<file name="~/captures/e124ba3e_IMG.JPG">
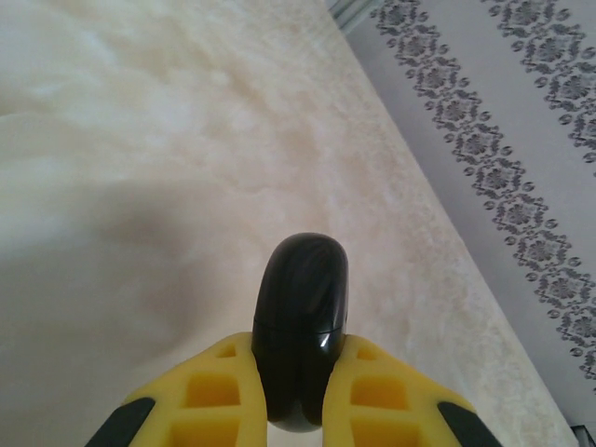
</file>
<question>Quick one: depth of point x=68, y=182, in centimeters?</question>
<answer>12.6</answer>
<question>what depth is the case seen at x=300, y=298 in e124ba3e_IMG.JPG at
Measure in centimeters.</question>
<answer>7.7</answer>
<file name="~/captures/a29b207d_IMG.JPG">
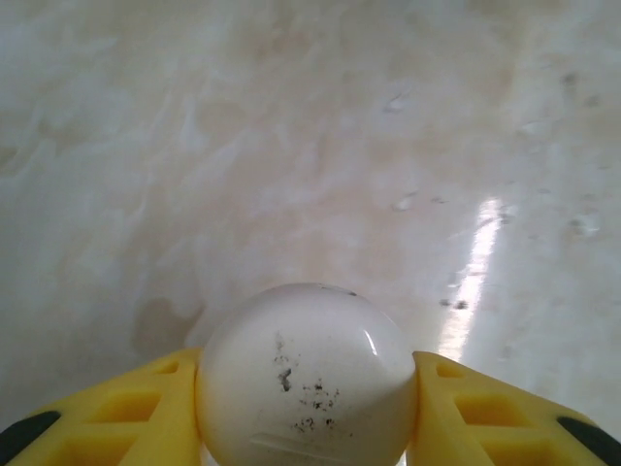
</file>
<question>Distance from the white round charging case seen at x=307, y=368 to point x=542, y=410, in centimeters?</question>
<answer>4.1</answer>
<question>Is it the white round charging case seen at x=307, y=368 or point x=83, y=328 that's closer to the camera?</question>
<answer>white round charging case seen at x=307, y=368</answer>
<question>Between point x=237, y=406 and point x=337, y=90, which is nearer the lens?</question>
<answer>point x=237, y=406</answer>
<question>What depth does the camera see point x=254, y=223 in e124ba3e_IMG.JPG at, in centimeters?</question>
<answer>19.0</answer>
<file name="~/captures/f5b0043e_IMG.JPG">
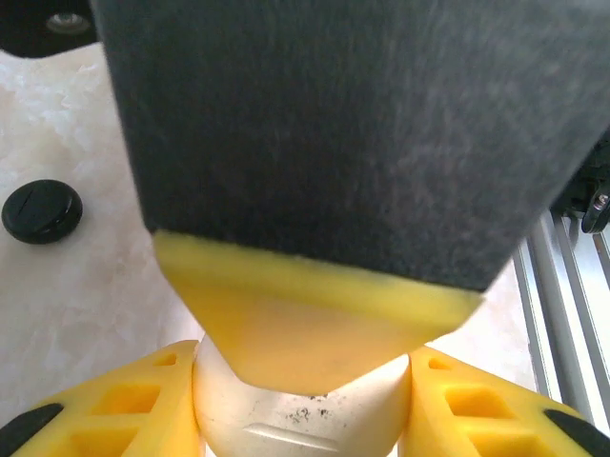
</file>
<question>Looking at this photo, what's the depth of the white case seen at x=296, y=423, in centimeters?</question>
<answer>7.3</answer>
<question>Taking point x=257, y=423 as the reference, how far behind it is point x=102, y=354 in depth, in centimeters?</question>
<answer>15.5</answer>
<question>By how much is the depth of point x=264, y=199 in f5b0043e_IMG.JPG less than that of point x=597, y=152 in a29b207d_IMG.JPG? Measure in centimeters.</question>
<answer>16.7</answer>
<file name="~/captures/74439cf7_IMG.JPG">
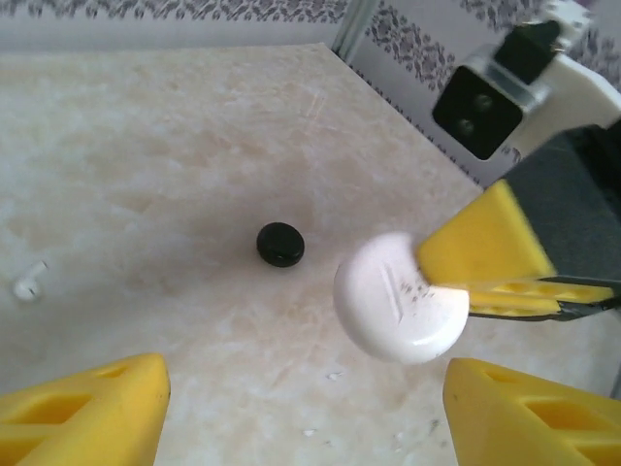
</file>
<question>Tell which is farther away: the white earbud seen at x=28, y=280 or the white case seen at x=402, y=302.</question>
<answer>white earbud</answer>
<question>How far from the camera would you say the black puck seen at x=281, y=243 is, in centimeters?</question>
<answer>37.5</answer>
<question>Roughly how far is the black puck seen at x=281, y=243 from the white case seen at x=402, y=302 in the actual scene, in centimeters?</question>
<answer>24.9</answer>
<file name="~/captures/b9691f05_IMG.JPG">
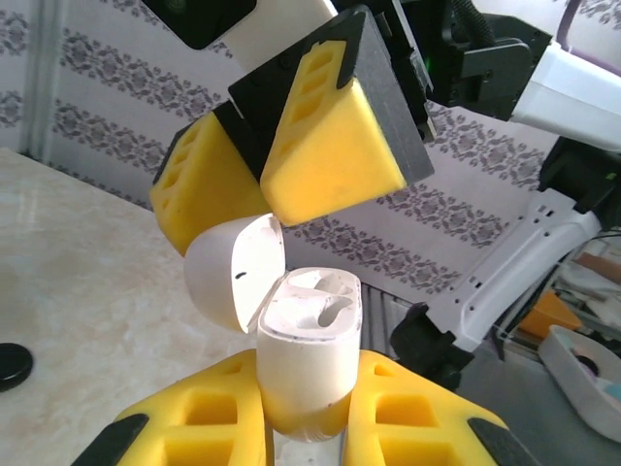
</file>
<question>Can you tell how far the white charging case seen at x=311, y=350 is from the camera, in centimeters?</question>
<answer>6.7</answer>
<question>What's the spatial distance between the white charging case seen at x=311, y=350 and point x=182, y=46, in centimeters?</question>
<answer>73.9</answer>
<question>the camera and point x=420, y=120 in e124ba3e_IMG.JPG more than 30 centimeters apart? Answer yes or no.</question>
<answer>yes</answer>
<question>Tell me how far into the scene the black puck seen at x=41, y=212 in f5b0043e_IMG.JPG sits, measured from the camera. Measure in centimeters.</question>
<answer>25.2</answer>
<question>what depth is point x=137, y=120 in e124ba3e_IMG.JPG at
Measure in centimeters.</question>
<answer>16.3</answer>
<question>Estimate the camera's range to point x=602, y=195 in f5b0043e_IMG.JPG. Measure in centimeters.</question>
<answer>30.4</answer>
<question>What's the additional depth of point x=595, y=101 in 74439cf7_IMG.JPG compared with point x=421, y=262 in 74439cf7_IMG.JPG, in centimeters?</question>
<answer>2.4</answer>
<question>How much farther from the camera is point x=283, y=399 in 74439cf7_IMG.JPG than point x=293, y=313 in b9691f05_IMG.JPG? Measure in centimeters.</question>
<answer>22.4</answer>
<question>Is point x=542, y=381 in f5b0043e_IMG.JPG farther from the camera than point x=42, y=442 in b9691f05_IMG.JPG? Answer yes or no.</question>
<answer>no</answer>
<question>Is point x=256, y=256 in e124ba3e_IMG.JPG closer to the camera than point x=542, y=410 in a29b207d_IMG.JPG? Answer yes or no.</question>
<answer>no</answer>
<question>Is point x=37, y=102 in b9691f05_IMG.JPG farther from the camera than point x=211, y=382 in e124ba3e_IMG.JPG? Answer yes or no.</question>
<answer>yes</answer>
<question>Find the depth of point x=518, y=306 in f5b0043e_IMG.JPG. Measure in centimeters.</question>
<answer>26.5</answer>
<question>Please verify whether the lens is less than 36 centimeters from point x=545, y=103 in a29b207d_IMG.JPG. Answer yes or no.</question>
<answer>yes</answer>
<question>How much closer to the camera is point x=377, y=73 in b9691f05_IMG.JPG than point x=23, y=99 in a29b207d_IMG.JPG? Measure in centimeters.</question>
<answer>6.1</answer>
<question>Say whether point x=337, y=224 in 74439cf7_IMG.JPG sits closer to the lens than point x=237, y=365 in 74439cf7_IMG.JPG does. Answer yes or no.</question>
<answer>no</answer>
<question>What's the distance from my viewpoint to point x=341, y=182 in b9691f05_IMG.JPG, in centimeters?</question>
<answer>10.4</answer>
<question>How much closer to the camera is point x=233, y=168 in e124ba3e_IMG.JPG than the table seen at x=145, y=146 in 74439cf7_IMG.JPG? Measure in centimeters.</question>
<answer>21.7</answer>
